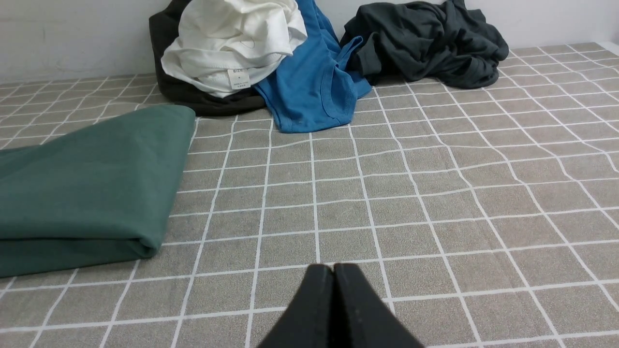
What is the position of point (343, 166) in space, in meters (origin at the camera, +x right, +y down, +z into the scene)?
(0.026, -0.016, 0.455)

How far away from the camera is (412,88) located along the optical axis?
0.605 m

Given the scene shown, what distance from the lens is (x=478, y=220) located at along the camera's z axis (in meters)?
0.366

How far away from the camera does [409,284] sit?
1.033 ft

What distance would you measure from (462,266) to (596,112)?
314mm

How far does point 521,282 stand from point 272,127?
335 mm

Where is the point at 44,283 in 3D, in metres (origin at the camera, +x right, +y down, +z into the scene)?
(-0.214, 0.079, 0.343)

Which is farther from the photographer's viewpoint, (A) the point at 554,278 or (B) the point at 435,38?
(B) the point at 435,38

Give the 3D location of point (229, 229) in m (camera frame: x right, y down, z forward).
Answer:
(-0.078, 0.041, 0.384)

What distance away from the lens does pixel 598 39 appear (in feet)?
2.336

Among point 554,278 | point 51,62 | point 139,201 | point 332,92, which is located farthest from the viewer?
point 51,62

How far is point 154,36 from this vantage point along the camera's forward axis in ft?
2.134

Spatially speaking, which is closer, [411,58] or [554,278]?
[554,278]

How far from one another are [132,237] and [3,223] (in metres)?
0.096

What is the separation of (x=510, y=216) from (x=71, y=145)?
42.4 centimetres

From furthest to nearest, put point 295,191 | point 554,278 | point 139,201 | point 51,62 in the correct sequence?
point 51,62 > point 295,191 > point 139,201 > point 554,278

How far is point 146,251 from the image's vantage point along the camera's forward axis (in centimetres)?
35.3

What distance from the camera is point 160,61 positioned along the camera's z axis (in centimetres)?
63.6

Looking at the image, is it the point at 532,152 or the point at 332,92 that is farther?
the point at 332,92

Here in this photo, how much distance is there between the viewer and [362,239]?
35.8cm

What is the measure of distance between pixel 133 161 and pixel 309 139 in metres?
0.192

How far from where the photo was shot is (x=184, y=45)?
594mm

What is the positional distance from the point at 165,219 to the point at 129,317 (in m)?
0.091
